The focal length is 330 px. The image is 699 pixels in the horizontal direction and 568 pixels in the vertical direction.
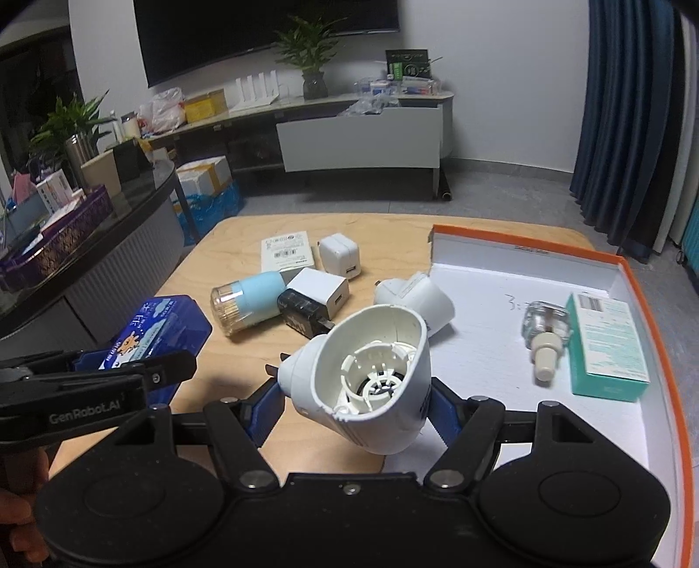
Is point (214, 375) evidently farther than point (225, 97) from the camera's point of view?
No

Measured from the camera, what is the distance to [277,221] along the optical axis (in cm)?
47.8

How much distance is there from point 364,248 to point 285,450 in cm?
25.9

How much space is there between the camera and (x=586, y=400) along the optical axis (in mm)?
210

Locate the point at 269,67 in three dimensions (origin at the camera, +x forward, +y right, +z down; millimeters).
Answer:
(1234, -404, -1162)

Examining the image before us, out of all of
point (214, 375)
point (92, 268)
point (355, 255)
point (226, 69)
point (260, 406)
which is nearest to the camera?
point (260, 406)

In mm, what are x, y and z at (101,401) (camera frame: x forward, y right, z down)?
(102, -104, 39)

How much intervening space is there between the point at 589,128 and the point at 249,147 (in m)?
1.557

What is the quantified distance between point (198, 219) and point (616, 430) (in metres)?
1.359

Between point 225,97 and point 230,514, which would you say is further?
point 225,97

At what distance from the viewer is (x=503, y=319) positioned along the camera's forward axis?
0.286 meters

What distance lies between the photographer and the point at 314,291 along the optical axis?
1.007ft

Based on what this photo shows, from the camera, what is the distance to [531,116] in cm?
121.9

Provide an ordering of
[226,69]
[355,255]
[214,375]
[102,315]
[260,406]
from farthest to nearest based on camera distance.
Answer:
[226,69] → [102,315] → [355,255] → [214,375] → [260,406]

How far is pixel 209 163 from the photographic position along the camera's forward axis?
1212 mm

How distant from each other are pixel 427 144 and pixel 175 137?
1.141 meters

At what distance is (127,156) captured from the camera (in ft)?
2.005

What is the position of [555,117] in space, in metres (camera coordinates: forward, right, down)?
(1.176, 0.996, -0.935)

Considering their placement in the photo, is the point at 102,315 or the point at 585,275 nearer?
the point at 585,275

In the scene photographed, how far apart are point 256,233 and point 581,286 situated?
43.7cm

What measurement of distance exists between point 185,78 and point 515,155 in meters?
1.822

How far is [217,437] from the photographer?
71 mm

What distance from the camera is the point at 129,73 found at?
1.233 metres
